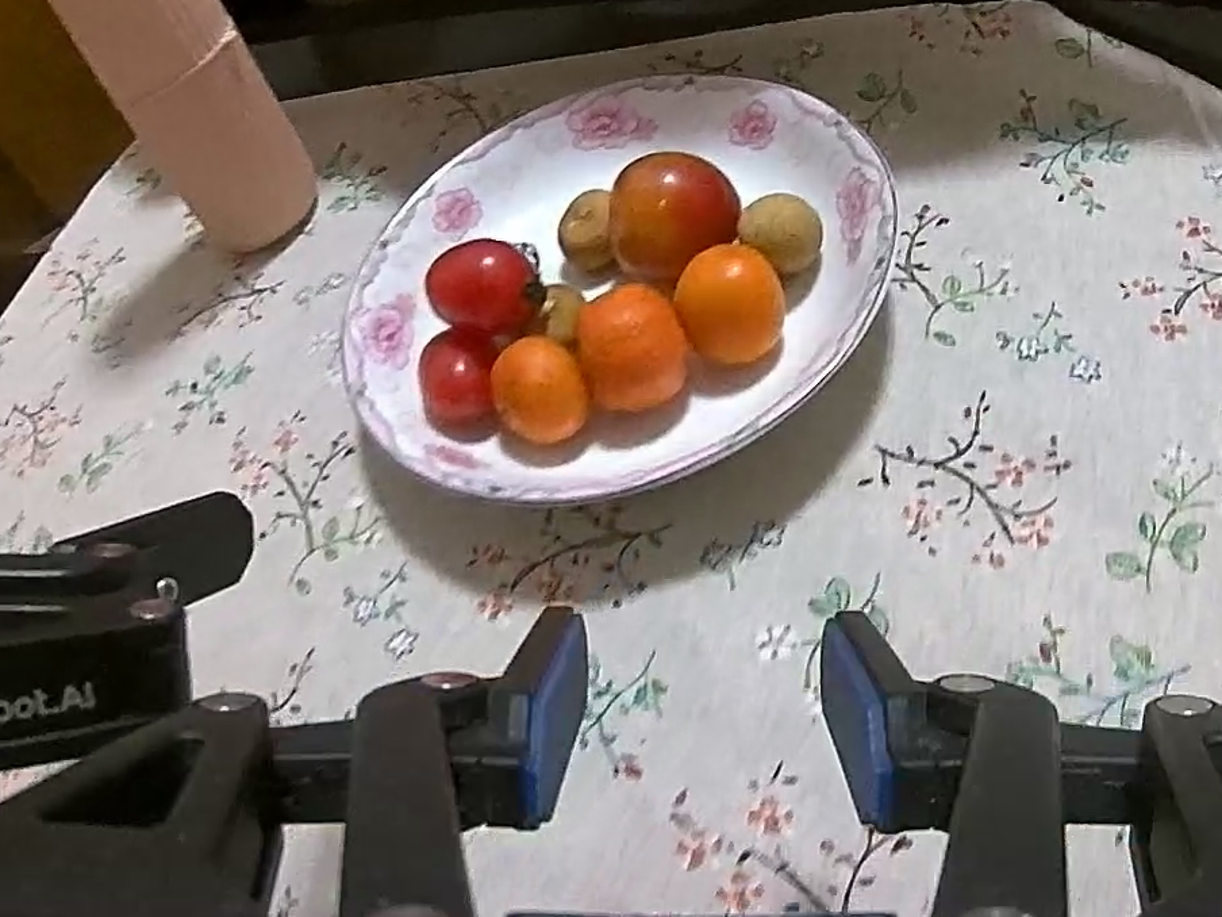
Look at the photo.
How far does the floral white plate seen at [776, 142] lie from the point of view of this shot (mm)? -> 344
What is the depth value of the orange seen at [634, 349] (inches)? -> 11.0
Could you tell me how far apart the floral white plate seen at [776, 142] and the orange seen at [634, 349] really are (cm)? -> 10.9
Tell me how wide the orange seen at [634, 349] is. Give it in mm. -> 29
